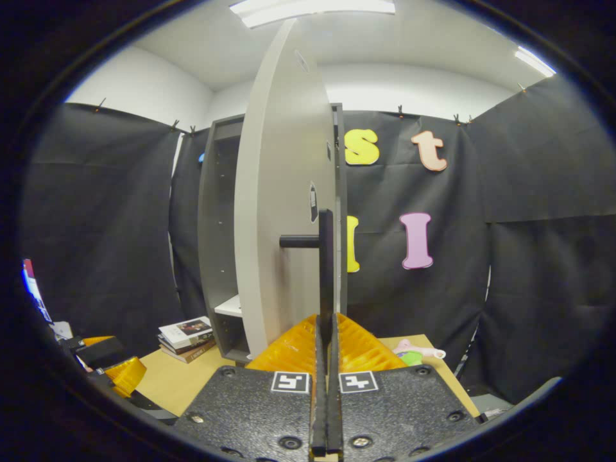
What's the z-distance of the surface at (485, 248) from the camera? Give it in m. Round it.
Approximately 0.74 metres.
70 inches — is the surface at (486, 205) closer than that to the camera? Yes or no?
yes
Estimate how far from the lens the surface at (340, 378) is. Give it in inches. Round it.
2 inches from the camera.
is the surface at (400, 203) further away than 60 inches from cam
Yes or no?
no
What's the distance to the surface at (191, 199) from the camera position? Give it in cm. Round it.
Approximately 96 centimetres.
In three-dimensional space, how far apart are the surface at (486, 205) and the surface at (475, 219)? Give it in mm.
It comes to 111 millimetres.
